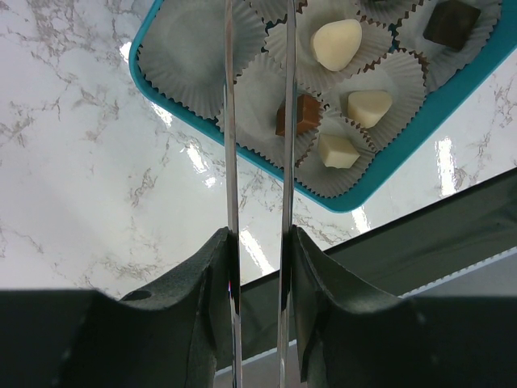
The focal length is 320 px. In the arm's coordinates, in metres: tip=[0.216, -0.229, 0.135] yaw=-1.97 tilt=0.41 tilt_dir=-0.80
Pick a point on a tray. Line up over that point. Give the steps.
Tray: at (442, 103)
Where the gripper would land: (235, 143)
Offset right in the image: about 0.142 m
Offset up in the image: about 0.038 m
Image right, in the arm's axes = (cos(yaw), sin(yaw)) = (cos(-1.97), sin(-1.97)) = (-0.389, -0.921)
Image up, in the arm's axes = (-sin(yaw), cos(yaw)) = (0.921, -0.389)
Move = offset right * image right + offset up * image up = 0.142 * (-0.389, -0.921) + 0.038 * (0.921, -0.389) = (-0.020, -0.146) m
New position = tip + move = (0.216, -0.229) + (-0.020, -0.146) = (0.196, -0.375) m
Length of the move = sqrt((-0.020)^2 + (-0.146)^2) = 0.147 m
Lined up before moving (within 0.02 m)? 0.147 >= 0.02, so no
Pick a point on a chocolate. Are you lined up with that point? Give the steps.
Chocolate: at (453, 19)
Where the gripper would land: (235, 143)
Offset right in the image: about 0.152 m
Offset up in the image: about 0.089 m
Image right, in the arm's axes = (cos(yaw), sin(yaw)) = (cos(-1.97), sin(-1.97)) = (-0.389, -0.921)
Image up, in the arm's axes = (-sin(yaw), cos(yaw)) = (0.921, -0.389)
Move = offset right * image right + offset up * image up = 0.152 * (-0.389, -0.921) + 0.089 * (0.921, -0.389) = (0.023, -0.175) m
New position = tip + move = (0.216, -0.229) + (0.023, -0.175) = (0.239, -0.404) m
Length of the move = sqrt(0.023^2 + (-0.175)^2) = 0.177 m
Lined up (within 0.02 m)? 0.177 >= 0.02, so no
